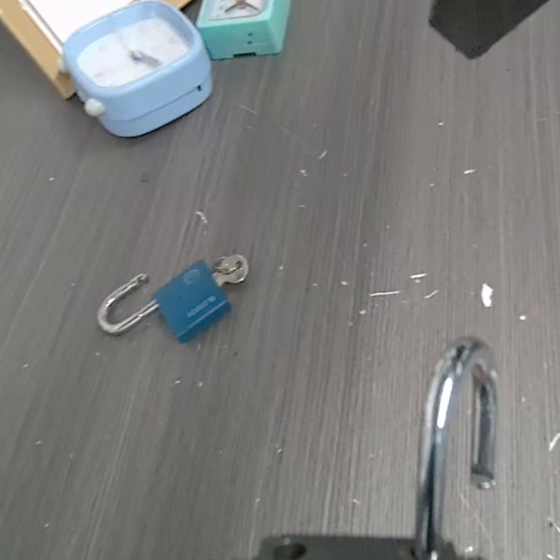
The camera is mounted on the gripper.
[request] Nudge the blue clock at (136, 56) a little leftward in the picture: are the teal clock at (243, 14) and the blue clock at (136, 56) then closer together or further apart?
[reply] further apart
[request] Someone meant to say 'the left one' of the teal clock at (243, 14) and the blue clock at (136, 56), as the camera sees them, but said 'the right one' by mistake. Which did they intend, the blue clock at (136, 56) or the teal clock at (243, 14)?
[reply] the blue clock
